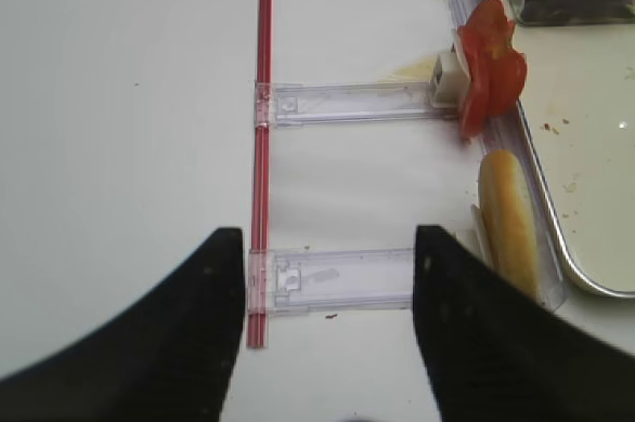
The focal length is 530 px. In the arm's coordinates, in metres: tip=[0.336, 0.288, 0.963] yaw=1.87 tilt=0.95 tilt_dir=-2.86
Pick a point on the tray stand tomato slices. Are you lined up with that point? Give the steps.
Tray stand tomato slices: pixel (490, 69)
Spot straight below the gripper: (320, 398)
Gap right in the image ≈ 0.117 m
Gap up in the image ≈ 0.195 m
Image right, in the arm's axes = (cos(yaw), sin(yaw)) = (cos(1.87), sin(1.87)) = (-0.295, 0.956)
Image up, in the arm's axes = (-sin(yaw), cos(yaw)) = (-0.956, -0.295)
Move = gap right × image right + gap up × image up = 0.117 × (-0.295, 0.956) + 0.195 × (-0.956, -0.295) = (-0.221, 0.054) m
Goal = tip + move = (0.336, 0.288) + (-0.221, 0.054) = (0.115, 0.342) m
Distance to move = √((-0.221)² + 0.054²) = 0.228 m
Lined up (within 0.02 m)? 0.228 ≥ 0.02, so no
